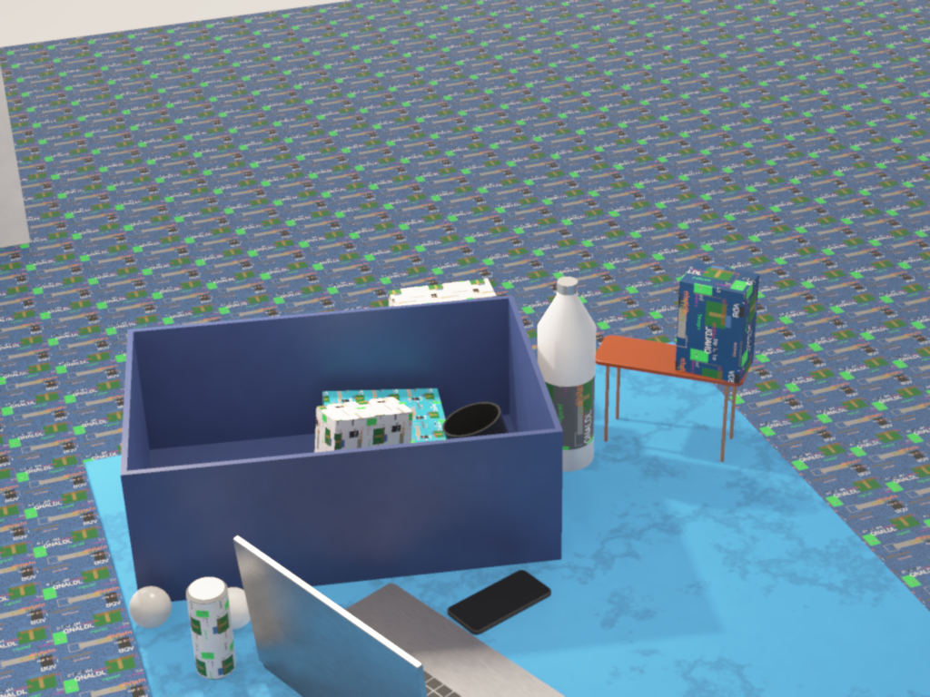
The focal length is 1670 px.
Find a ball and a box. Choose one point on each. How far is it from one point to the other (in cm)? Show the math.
Ball: at (150, 607), depth ≈ 226.2 cm
Box: at (362, 425), depth ≈ 240.6 cm
Gap in the image plane ≈ 36.7 cm
Depth gap = 240.6 - 226.2 = 14.4 cm
Total distance = √(gap in the image plane² + depth gap²) = √(36.7² + 14.4²) = 39.4 cm
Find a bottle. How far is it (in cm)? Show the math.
Location: (570, 370)
Opposite edges: (542, 374), (594, 374)
Size in the image = 594 - 542 = 52 px
Physical size ≈ 7.8 cm
Distance from the camera = focal length · physical size / size in the image = 1670 · 7.8 / 52 = 250.5 cm
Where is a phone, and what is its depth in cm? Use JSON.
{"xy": [499, 602], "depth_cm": 231.5}
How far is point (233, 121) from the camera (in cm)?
588.6
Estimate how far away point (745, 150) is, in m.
5.575
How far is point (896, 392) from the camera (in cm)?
424.1
